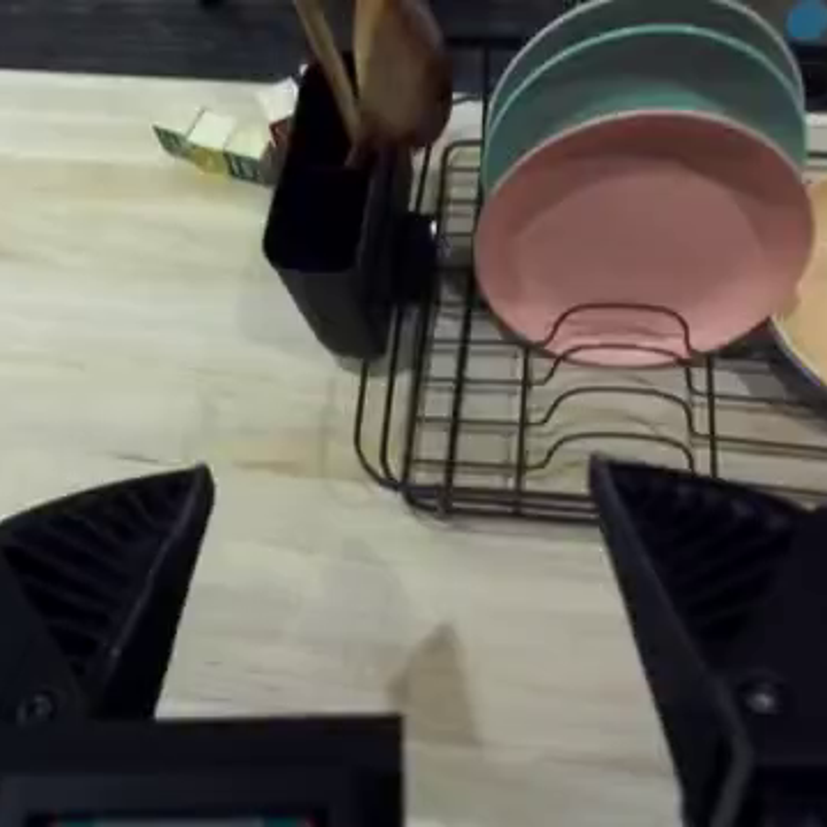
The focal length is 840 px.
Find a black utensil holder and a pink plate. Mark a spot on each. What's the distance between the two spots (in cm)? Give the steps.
Black utensil holder: at (329, 242), depth ≈ 50.4 cm
Pink plate: at (646, 219), depth ≈ 46.0 cm
Gap in the image plane ≈ 17.7 cm
Depth gap = 50.4 - 46.0 = 4.4 cm
Straight-line distance = sqrt(gap in the image plane^2 + depth gap^2) = sqrt(17.7^2 + 4.4^2) = 18.2 cm
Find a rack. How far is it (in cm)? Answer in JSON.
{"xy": [483, 414], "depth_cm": 51.9}
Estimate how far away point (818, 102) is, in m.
1.69
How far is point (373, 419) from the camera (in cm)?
52.5
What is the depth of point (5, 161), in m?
0.64
